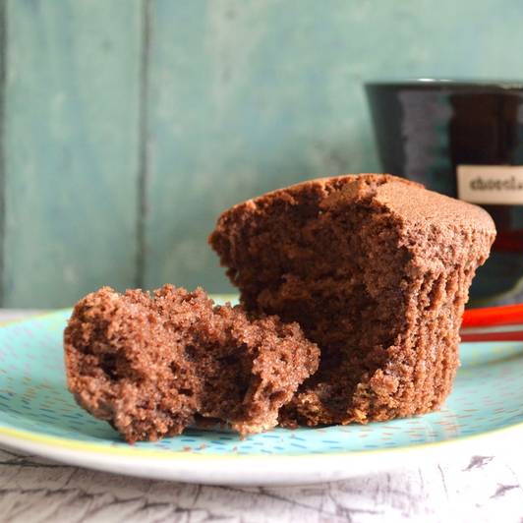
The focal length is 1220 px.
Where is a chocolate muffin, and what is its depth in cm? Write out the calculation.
Location: (361, 288)
Edges: (278, 190), (449, 390)
Span in the image = sqrt((449 - 278)^2 + (390 - 190)^2) = 263 px
Actual span ≈ 6.8 cm
Depth = focal length * actual span / span in the image = 1220 * 6.8 / 263 = 31.5 cm
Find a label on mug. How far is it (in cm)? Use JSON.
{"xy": [502, 184], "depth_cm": 35.3}
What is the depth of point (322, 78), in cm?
43.8
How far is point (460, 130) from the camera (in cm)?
35.3
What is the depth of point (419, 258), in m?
0.300
